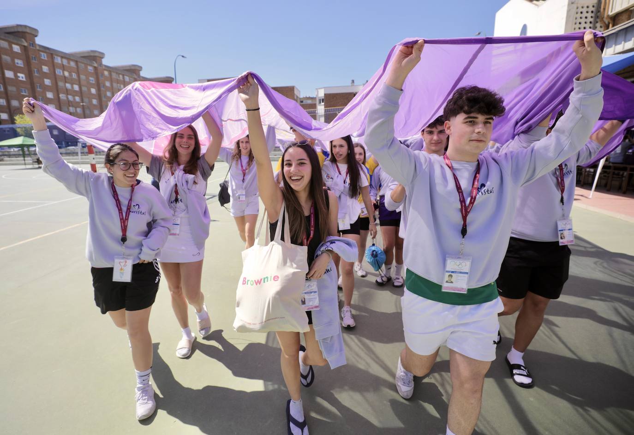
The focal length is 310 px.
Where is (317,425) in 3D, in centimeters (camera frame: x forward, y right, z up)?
(216, 0, -145)

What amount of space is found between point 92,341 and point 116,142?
2090 millimetres

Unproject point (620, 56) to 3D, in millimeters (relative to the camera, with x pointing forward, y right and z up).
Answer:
(2820, 2775, 1473)

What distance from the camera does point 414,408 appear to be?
2.28 meters

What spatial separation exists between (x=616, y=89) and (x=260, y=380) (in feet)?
12.0

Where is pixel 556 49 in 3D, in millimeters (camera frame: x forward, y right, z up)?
(1867, 1449, 1020)

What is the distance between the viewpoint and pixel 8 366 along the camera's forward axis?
9.04 ft

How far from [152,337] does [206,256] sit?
2.29 m

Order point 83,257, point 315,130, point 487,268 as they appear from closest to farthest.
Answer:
point 487,268 → point 315,130 → point 83,257

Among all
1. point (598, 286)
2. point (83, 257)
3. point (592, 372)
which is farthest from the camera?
point (83, 257)

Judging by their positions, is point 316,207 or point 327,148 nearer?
point 316,207

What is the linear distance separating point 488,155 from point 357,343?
83.9 inches

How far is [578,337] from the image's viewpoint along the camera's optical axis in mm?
3102

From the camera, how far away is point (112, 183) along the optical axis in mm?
2342

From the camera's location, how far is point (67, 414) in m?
2.27

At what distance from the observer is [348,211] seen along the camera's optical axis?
11.6 feet

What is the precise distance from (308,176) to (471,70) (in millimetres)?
1280

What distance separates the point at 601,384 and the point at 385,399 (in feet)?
5.77

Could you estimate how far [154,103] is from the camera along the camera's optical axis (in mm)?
2268

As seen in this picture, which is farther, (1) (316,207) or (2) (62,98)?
(2) (62,98)

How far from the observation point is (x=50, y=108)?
2305mm

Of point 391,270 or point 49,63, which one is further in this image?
point 49,63

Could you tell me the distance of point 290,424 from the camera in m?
2.08
